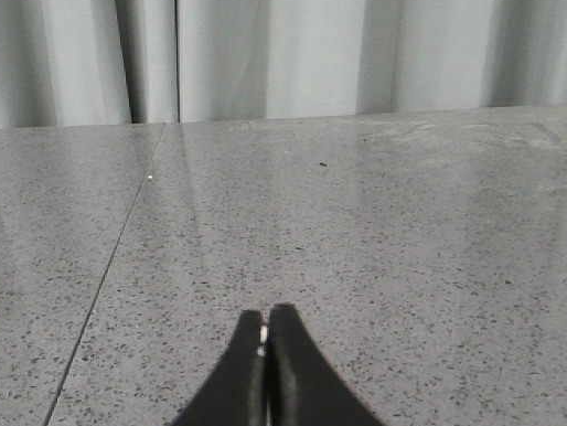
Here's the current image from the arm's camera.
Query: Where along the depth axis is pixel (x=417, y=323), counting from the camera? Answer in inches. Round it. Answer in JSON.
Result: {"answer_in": 11}
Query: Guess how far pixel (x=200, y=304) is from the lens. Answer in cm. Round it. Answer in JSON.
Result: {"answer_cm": 30}
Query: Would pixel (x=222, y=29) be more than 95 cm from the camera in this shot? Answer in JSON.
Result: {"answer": false}
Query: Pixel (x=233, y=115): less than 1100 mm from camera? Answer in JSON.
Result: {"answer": true}
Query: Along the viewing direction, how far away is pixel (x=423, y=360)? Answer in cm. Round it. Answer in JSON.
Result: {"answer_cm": 26}
